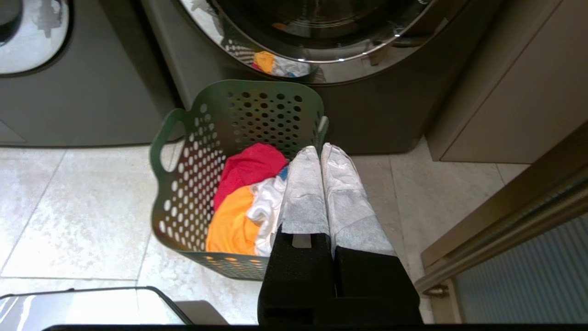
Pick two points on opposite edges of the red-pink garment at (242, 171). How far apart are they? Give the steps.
Actual span ≈ 17.9 cm
Edge pixels: (218, 186), (279, 151)
Apparent span = √((279 - 218)² + (186 - 151)²) = 70 px
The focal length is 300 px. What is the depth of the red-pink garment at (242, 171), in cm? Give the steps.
Distance from the camera = focal length × actual span / apparent span = 300 × 17.9 / 70 = 76.7 cm
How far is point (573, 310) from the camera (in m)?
0.351
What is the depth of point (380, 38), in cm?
56.7
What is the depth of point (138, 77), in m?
0.700
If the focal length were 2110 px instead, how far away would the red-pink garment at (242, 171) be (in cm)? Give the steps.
Distance from the camera = focal length × actual span / apparent span = 2110 × 17.9 / 70 = 539.6 cm
